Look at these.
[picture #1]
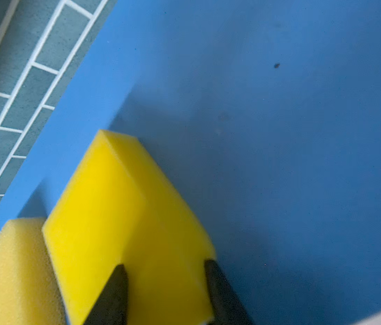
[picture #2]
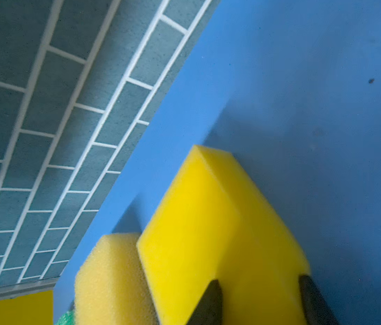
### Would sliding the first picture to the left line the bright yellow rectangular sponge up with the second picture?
no

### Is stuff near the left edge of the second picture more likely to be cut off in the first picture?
yes

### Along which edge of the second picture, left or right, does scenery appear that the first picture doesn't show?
left

